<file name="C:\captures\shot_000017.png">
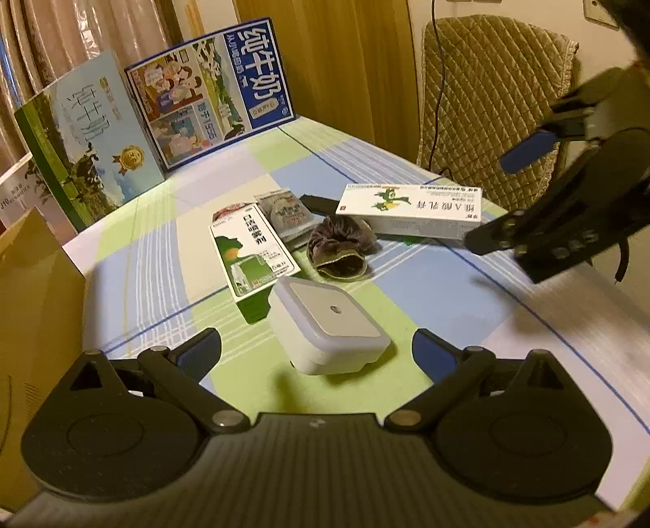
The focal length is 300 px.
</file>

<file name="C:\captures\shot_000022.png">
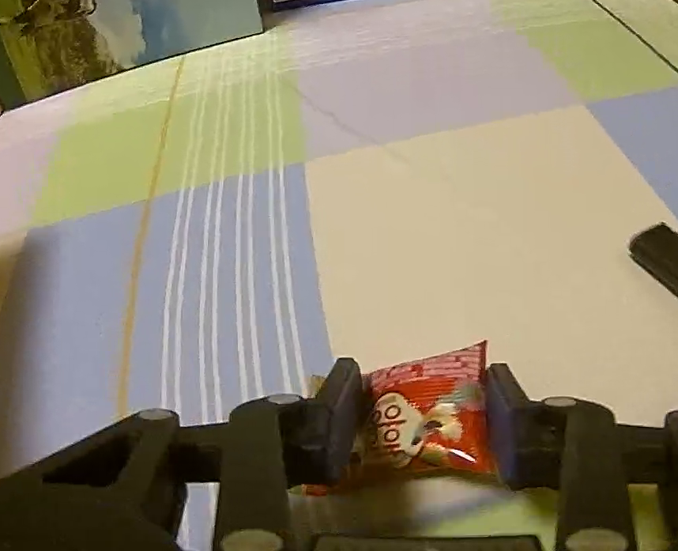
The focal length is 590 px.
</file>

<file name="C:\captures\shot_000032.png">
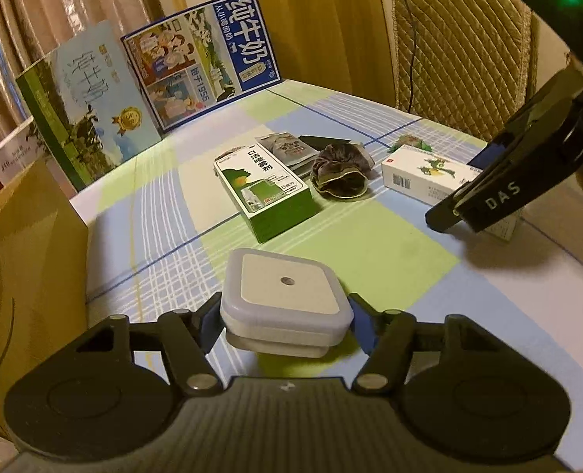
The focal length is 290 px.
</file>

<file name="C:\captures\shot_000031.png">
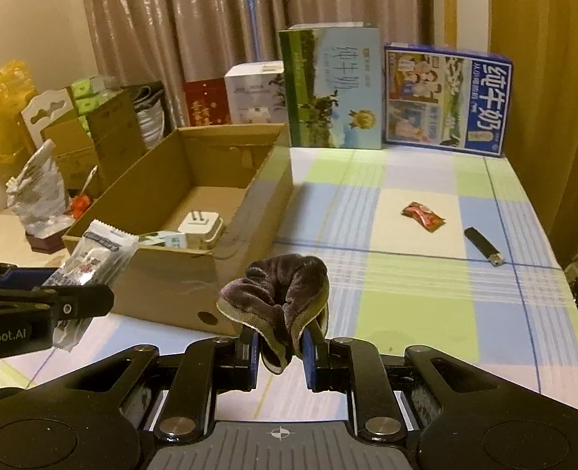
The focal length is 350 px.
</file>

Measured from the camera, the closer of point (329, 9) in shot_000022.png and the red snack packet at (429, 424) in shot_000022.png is the red snack packet at (429, 424) in shot_000022.png.
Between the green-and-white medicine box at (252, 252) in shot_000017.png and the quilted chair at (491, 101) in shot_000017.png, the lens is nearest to the green-and-white medicine box.
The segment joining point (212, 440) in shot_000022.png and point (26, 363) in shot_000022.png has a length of 6.0 inches.
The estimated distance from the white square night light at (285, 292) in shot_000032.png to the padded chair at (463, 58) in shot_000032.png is 29.6 inches.
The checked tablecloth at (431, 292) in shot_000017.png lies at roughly 8.8 inches from the camera.
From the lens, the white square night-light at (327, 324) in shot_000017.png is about 6.2 inches away.
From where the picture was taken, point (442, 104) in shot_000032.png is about 26.3 inches away.
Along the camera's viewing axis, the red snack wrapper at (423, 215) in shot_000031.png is 20.8 inches out.
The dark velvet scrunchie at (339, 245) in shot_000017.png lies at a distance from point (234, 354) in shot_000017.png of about 4.6 inches.
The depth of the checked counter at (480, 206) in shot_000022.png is 9.2 inches.
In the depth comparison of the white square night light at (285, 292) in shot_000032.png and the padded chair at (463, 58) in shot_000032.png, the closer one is the white square night light.
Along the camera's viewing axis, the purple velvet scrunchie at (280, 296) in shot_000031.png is 5.4 inches out.
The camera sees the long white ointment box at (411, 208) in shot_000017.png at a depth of 9.3 inches.
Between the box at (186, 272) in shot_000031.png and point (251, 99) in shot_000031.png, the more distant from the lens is point (251, 99) in shot_000031.png.
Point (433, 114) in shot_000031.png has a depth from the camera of 27.0 inches.
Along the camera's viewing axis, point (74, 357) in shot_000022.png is 8.3 inches out.
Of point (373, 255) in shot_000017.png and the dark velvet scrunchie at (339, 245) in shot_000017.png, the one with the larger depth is point (373, 255) in shot_000017.png.
